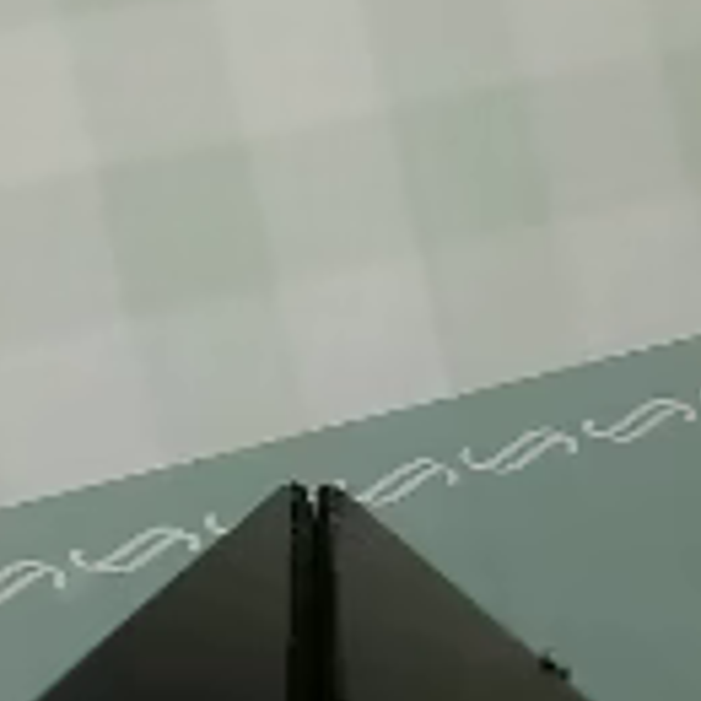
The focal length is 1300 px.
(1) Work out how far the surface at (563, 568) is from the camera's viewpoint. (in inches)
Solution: 13.8 inches
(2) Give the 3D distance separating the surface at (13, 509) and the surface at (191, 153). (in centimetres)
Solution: 10.1 centimetres
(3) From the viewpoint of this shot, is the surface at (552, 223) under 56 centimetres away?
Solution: yep
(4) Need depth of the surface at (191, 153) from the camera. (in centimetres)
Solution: 33.3 centimetres
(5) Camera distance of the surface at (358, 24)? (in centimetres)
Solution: 34.2 centimetres
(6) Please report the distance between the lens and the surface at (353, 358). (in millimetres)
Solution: 340 millimetres
